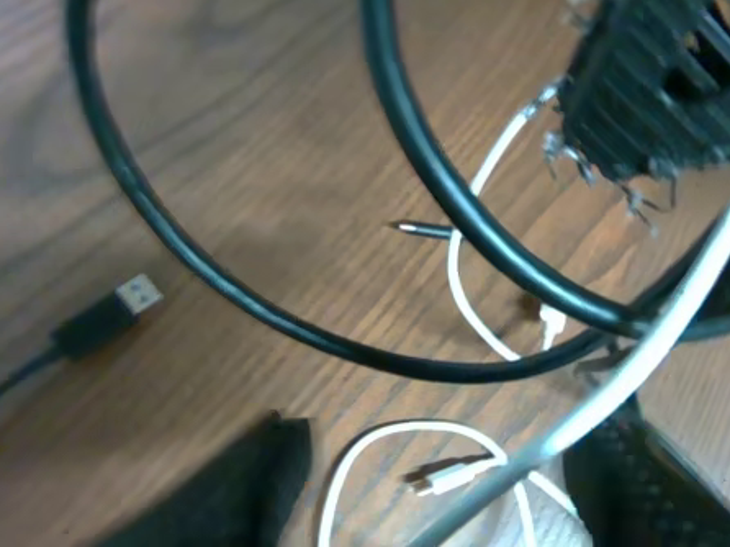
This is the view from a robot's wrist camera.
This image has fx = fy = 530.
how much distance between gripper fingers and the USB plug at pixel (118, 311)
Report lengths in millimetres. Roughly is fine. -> around 177 millimetres
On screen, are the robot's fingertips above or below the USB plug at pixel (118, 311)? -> below
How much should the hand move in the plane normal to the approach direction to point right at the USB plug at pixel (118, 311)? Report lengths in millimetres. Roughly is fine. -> left 130 millimetres / down 44 millimetres
